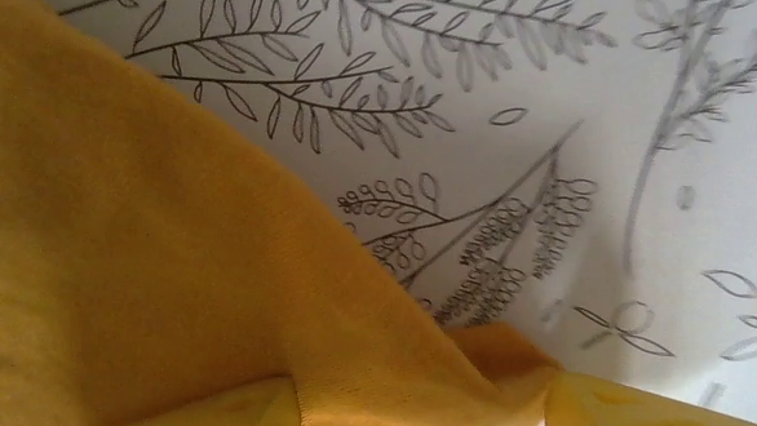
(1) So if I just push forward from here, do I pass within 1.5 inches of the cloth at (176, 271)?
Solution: no
